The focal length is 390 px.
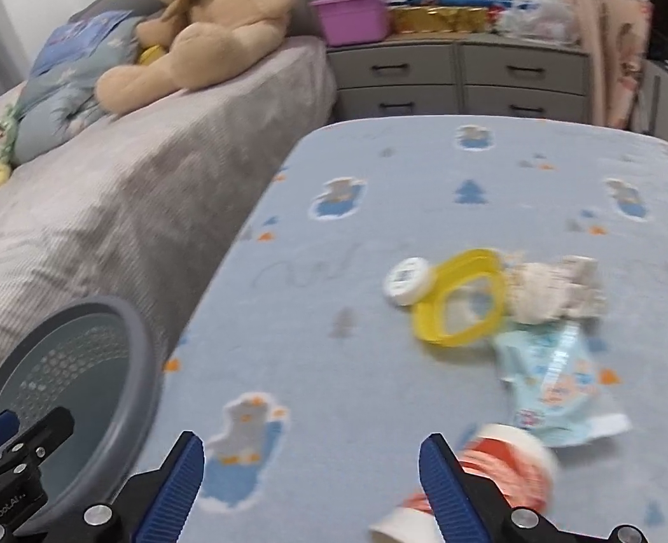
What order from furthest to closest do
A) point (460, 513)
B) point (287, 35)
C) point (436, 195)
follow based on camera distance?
point (287, 35) > point (436, 195) > point (460, 513)

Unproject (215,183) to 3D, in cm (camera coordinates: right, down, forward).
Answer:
(-24.7, -19.4, 79.7)

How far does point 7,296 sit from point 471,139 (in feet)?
2.22

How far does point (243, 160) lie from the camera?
880mm

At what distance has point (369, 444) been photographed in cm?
22.4

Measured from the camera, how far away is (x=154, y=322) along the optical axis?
24.76 inches

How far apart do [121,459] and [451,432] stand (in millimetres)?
230

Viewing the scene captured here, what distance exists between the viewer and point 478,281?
1.010ft

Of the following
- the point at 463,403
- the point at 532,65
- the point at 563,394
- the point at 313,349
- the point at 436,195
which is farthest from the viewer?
the point at 532,65

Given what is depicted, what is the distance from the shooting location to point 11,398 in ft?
1.08

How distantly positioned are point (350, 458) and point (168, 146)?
2.180ft

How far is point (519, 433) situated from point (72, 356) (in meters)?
0.47

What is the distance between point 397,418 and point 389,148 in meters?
0.39

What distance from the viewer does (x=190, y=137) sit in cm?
72.3

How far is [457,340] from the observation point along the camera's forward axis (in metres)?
0.25

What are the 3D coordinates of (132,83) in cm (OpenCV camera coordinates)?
(-59.2, -60.4, 98.6)

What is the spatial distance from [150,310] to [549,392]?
0.62 metres

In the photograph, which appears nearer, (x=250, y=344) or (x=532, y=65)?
(x=250, y=344)

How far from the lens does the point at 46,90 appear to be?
1155mm

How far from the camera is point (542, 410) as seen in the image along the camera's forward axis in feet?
0.61

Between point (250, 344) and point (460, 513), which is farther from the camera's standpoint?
point (250, 344)

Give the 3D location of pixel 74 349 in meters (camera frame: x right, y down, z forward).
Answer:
(-0.313, 0.082, 0.390)
